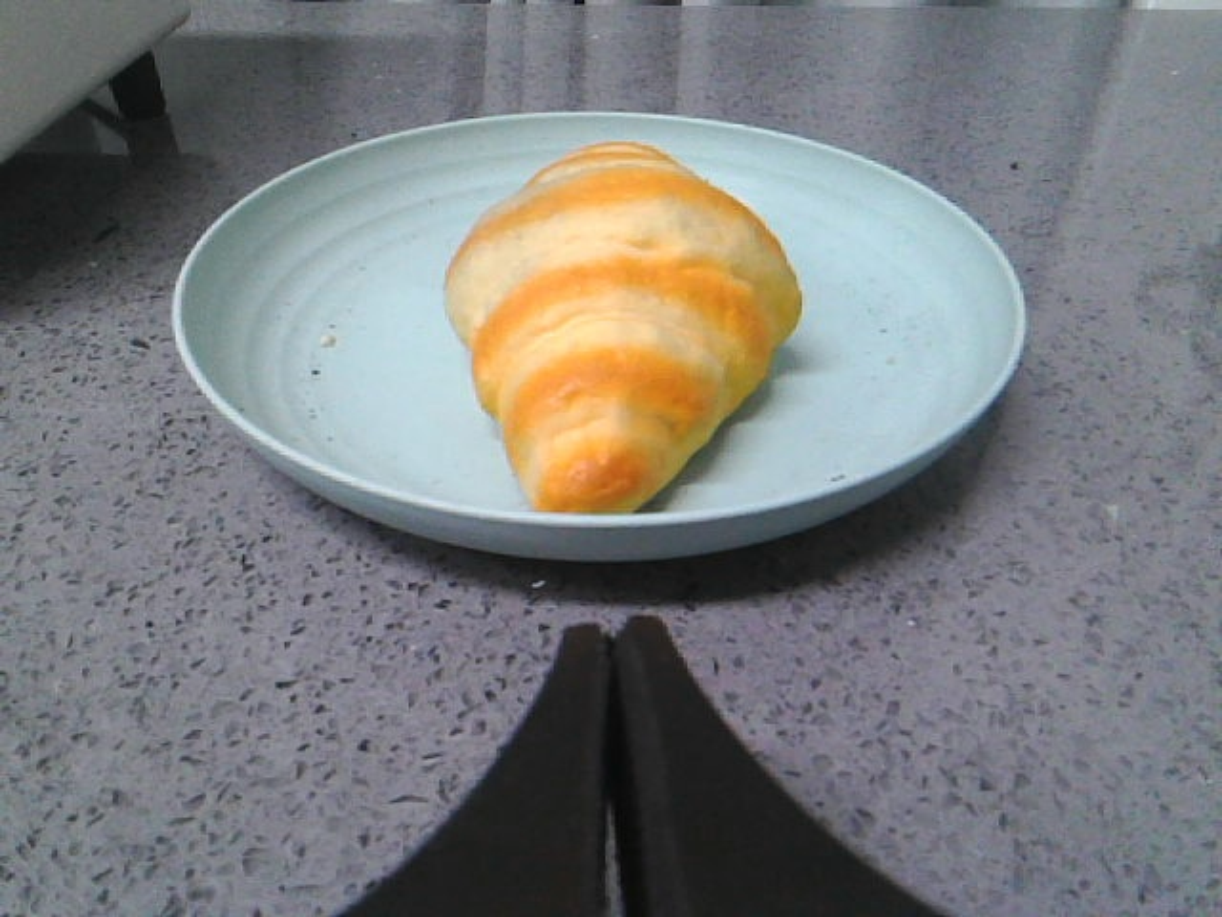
the bread at 621,300 breadth (centimetres) = 7.6
est. distance the bread at 621,300 to the plate at 312,329 (centimetres) = 10.0
distance from camera to the bread at 621,300 (centimetres) = 19.5
